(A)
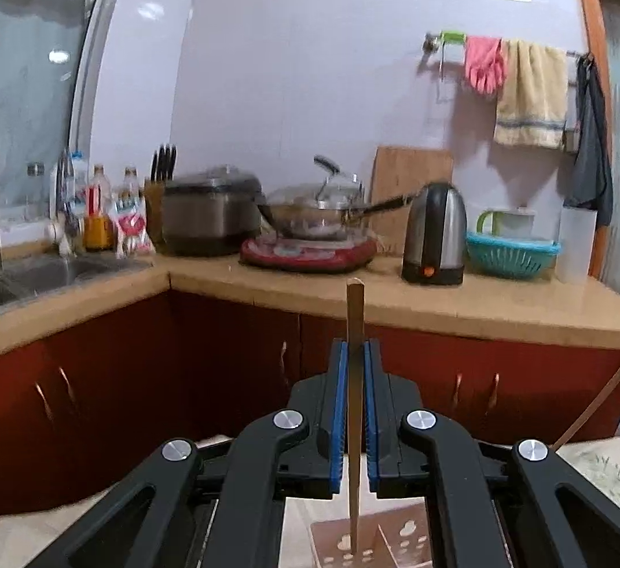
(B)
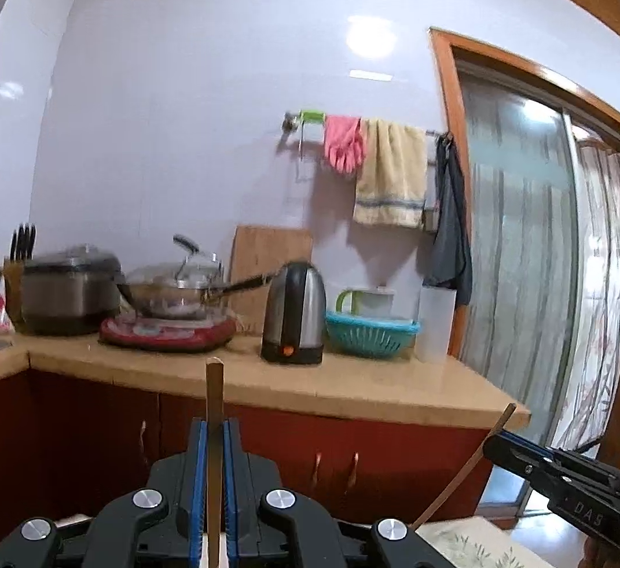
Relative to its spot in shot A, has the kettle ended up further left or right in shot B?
left
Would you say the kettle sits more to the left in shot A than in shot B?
no
